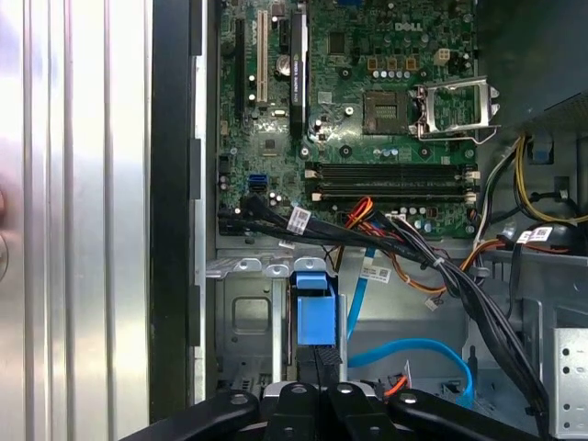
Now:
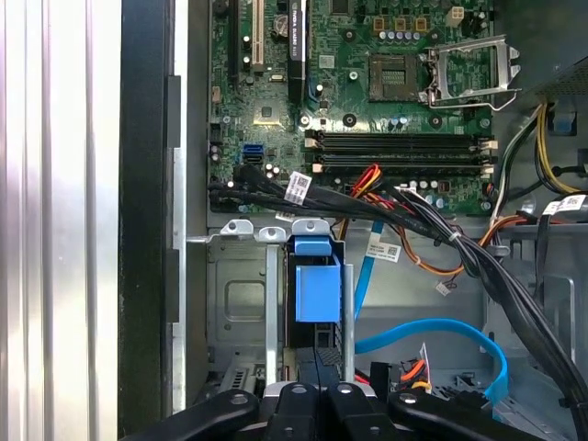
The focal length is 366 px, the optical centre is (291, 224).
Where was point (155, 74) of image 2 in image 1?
[179, 138]
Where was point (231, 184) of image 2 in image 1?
[238, 210]
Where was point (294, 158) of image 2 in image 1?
[295, 186]
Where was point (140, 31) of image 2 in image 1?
[167, 103]
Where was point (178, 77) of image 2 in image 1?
[199, 140]
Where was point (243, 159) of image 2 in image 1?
[249, 187]
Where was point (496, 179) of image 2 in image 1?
[479, 205]
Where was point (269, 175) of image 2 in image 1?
[273, 202]
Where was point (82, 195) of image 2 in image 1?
[101, 218]
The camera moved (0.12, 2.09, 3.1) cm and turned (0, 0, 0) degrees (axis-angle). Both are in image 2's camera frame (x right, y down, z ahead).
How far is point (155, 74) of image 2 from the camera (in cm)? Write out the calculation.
Match in image 1: (179, 138)
Lens distortion: small
Corrected for the turn = (179, 138) rotated by (0, 0, 0) degrees = (179, 138)
Disparity in y = 138 - 74 = 64 px
Pixels from centre = 138 - 224 = -86 px
Depth = (focal length * move down - pixels from centre * move ahead) / disparity = (366 * 2.09 - (-86) * 3.1) / 64 = (764.94 - (-266.6)) / 64 = 1031.54 / 64 = 16.1 cm
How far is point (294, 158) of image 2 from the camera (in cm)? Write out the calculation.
Match in image 1: (295, 186)
Lens distortion: small
Corrected for the turn = (295, 186) rotated by (0, 0, 0) degrees = (295, 186)
Disparity in y = 186 - 158 = 28 px
Pixels from centre = 186 - 224 = -38 px
Depth = (focal length * move down - pixels from centre * move ahead) / disparity = (366 * 2.09 - (-38) * 3.1) / 28 = (764.94 - (-117.8)) / 28 = 882.74 / 28 = 31.5 cm
